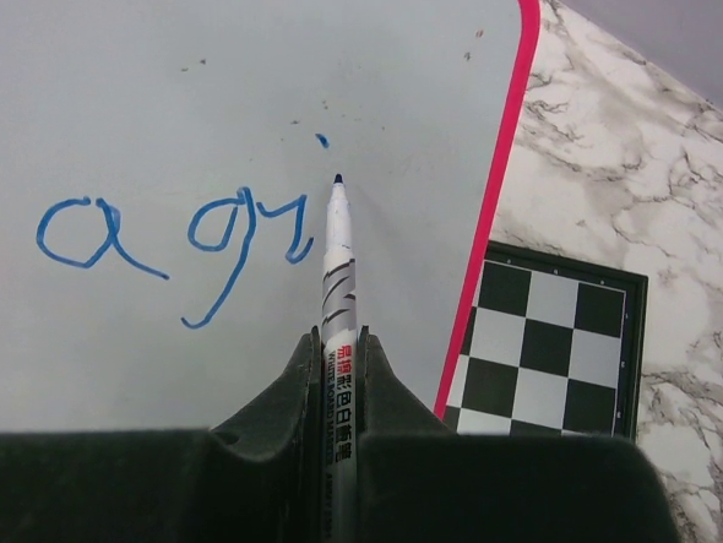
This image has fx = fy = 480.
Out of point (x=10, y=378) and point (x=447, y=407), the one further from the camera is point (x=447, y=407).
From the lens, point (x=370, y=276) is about 20.3 cm away.
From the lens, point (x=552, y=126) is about 40.4 cm away.
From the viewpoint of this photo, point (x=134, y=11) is 14.7 cm away.
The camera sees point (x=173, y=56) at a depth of 15.5 cm.
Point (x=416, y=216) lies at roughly 19.0 cm from the camera.
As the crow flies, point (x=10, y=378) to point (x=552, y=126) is 40.9 cm.
